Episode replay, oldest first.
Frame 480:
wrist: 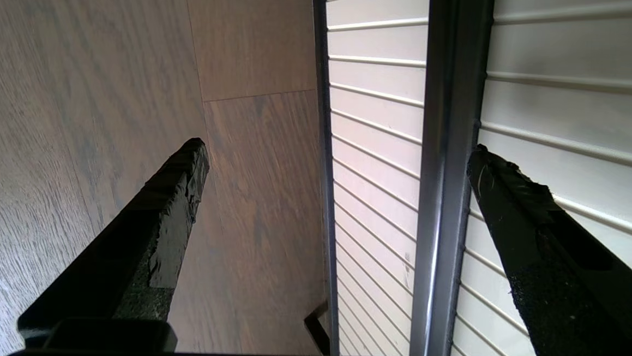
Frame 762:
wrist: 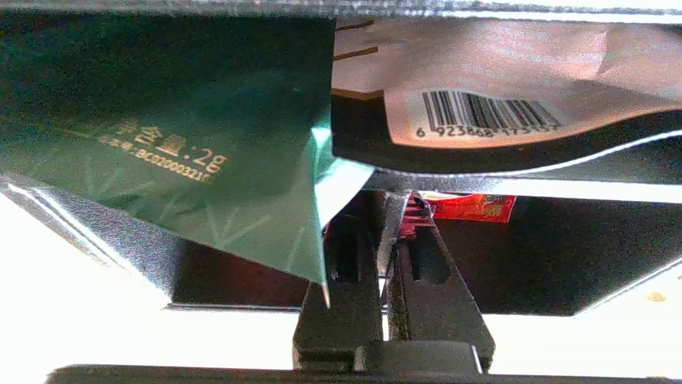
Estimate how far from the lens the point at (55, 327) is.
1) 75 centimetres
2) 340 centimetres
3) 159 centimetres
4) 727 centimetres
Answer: 1
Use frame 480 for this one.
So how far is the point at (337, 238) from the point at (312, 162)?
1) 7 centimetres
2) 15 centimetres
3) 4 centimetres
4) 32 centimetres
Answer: 2
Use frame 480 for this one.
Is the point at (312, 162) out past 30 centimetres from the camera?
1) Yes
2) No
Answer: 1
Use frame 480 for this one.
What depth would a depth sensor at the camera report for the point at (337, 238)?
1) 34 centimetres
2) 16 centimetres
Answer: 1
